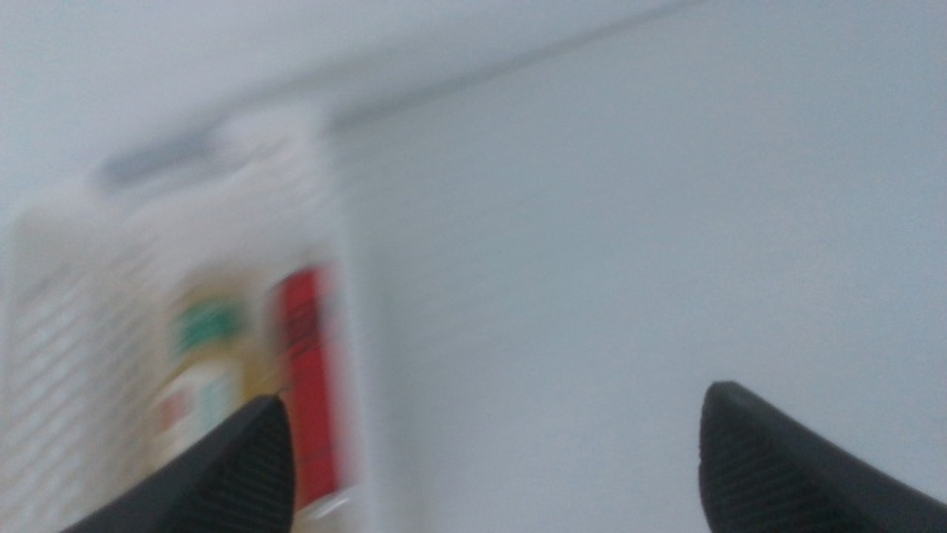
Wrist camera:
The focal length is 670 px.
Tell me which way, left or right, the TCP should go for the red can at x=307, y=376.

left

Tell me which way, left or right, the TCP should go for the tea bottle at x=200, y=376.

left

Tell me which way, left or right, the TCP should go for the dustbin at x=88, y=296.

left

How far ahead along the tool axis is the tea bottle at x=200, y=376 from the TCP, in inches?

10.8 inches

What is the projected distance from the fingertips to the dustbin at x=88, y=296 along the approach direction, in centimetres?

27.8 centimetres

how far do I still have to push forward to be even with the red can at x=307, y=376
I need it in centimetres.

25.8 centimetres

